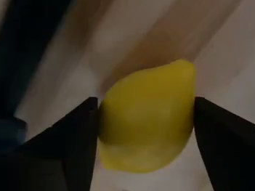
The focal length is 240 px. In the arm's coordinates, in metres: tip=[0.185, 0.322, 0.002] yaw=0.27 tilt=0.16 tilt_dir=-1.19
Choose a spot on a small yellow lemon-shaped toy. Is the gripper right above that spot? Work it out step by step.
Small yellow lemon-shaped toy: at (147, 116)
Spot straight below the gripper: (146, 110)
Offset right in the image ≈ -0.002 m
Offset up in the image ≈ 0.011 m (measured parallel to the ground, though from here the point appears below the landing spot)
Image right, in the arm's axes = (cos(yaw), sin(yaw)) = (cos(0.27), sin(0.27)) = (0.964, 0.267)
Image up, in the arm's axes = (-sin(yaw), cos(yaw)) = (-0.267, 0.964)
Move = offset right × image right + offset up × image up = -0.002 × (0.964, 0.267) + 0.011 × (-0.267, 0.964) = (-0.005, 0.010) m
Target = tip + move = (0.185, 0.322) + (-0.005, 0.010) = (0.180, 0.332) m
Distance to move = √((-0.005)² + 0.010²) = 0.011 m
Lined up (within 0.02 m)? 0.011 < 0.02, so yes
